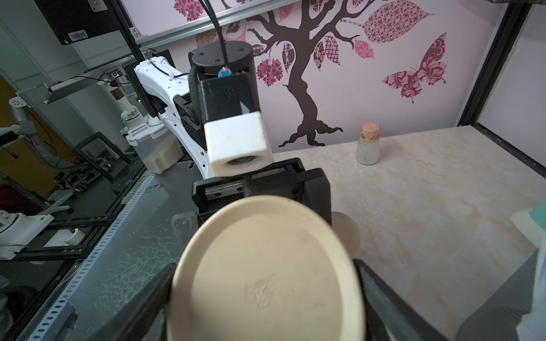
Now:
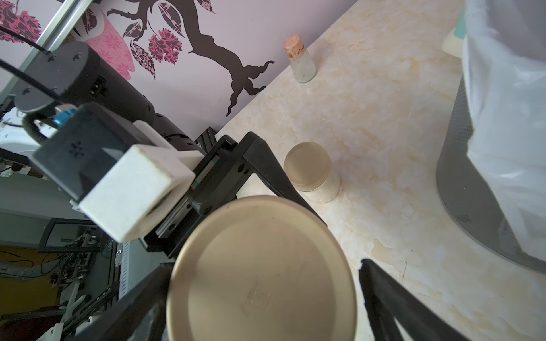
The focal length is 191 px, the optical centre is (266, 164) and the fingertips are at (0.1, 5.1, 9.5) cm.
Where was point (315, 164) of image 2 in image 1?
[348, 237]
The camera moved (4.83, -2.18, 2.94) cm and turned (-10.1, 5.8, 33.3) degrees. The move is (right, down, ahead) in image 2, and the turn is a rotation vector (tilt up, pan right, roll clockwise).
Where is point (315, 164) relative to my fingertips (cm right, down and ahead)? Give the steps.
Match in image 1: (348, 237)
Lens distortion: small, but non-square pixels can throw off triangulation
Depth by eye ≈ 32.6 cm
Right of the camera = (x - centre x) × depth / focal length = (315 - 266) × 32.6 / 191 = 8.4 cm
Down from the camera = (y - centre y) × depth / focal length = (164 - 164) × 32.6 / 191 = 0.0 cm
Offset = (right, down, depth) - fingertips = (8.4, 0.0, 32.6) - (0.1, 5.1, 9.5) = (8.3, -5.1, 23.1) cm
Between the fingers? no
